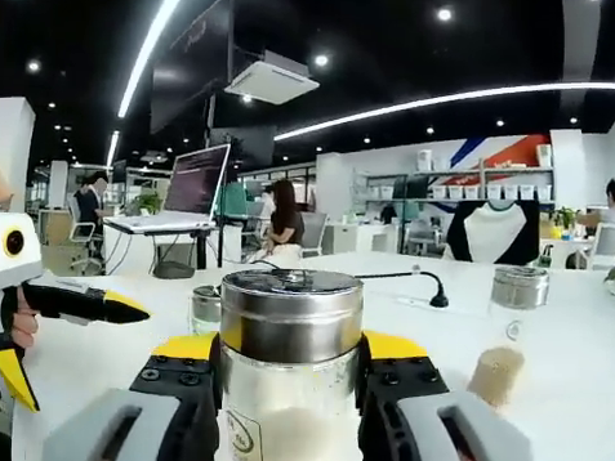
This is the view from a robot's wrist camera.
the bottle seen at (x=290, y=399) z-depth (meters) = 0.08
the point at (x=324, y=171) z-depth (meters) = 5.75
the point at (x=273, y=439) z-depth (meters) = 0.08
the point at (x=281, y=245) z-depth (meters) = 2.33
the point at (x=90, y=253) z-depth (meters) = 2.87
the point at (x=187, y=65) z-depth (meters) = 0.71
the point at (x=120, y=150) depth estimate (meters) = 5.12
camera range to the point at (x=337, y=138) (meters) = 5.56
